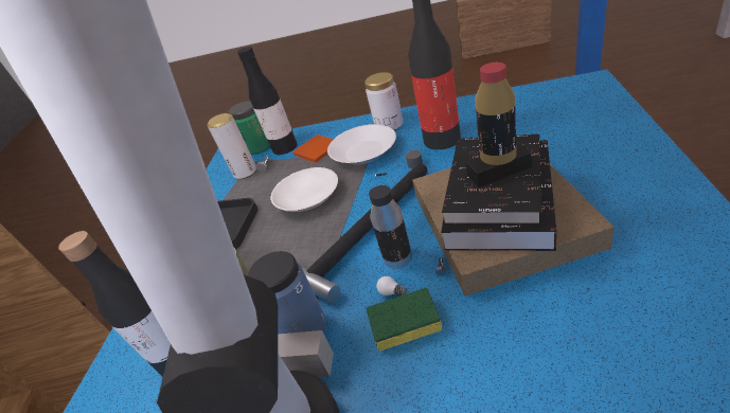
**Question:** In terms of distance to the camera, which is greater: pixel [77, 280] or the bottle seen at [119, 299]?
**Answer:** pixel [77, 280]

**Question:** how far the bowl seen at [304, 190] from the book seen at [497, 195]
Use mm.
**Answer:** 413

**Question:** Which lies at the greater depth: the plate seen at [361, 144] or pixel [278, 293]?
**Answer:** plate seen at [361, 144]

